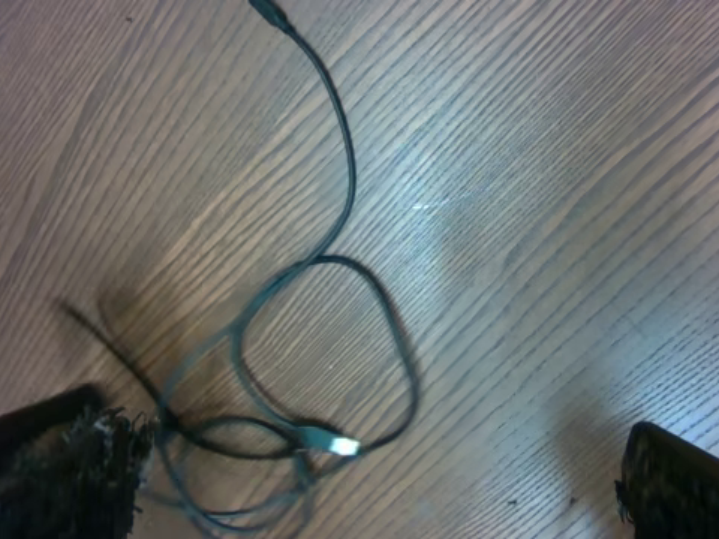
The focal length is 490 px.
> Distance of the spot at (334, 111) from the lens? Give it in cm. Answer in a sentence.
The camera is 31.4 cm from the spot at (334, 111).
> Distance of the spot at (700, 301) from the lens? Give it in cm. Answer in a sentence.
The camera is 27.3 cm from the spot at (700, 301).
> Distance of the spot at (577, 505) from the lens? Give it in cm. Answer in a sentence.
The camera is 31.3 cm from the spot at (577, 505).
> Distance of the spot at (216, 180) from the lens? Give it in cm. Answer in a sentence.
The camera is 34.4 cm from the spot at (216, 180).
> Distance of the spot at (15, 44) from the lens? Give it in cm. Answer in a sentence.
The camera is 37.1 cm from the spot at (15, 44).
